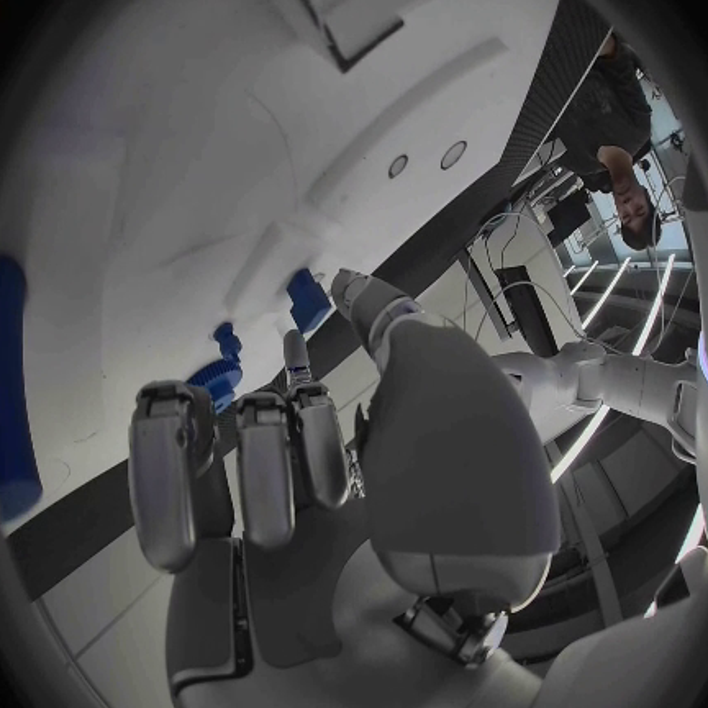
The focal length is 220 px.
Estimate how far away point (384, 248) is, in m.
0.198
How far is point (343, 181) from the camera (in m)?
0.086
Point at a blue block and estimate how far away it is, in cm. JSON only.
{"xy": [308, 299], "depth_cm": 12.4}
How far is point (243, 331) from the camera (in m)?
0.153
